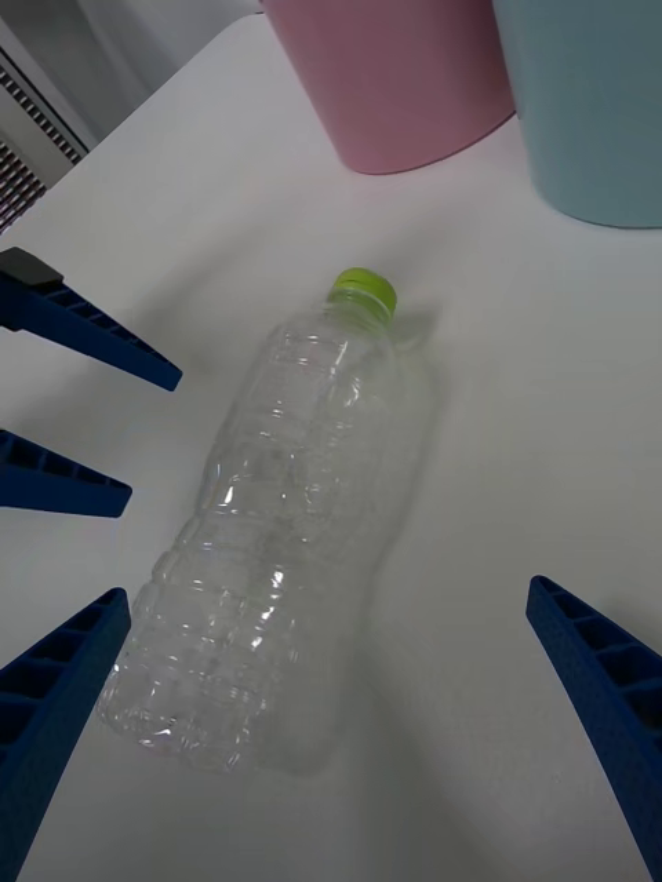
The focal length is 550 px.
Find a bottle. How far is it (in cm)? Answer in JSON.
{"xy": [254, 626], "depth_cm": 18.4}
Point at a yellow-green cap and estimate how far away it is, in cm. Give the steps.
Pixel: (357, 280)
Edge pixels: (336, 280), (397, 300)
Span in pixels = √((397 - 336)² + (300 - 280)²) = 64 px
Actual span ≈ 2.9 cm
Depth = focal length · actual span / span in pixels = 550 · 2.9 / 64 = 24.9 cm
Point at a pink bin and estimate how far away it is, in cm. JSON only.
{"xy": [382, 87], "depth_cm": 31.0}
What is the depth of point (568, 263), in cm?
25.0
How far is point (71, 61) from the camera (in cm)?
172.6
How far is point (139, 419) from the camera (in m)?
0.34
